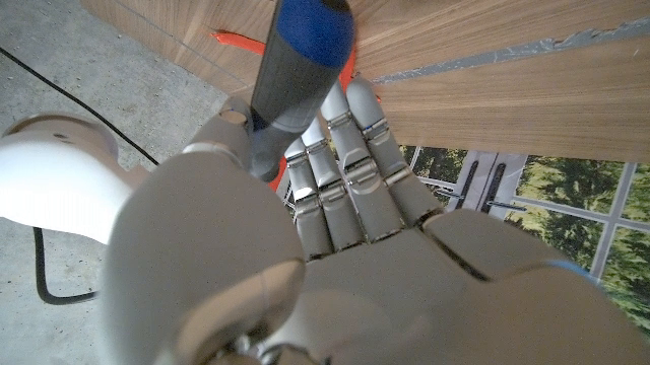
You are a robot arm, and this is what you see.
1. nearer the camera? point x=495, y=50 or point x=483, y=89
point x=495, y=50
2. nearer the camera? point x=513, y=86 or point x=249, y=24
point x=513, y=86
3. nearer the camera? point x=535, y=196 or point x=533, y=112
point x=533, y=112
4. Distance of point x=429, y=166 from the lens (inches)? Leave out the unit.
21.7
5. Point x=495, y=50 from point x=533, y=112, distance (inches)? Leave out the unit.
5.1
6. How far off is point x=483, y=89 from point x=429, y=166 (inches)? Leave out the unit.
10.2
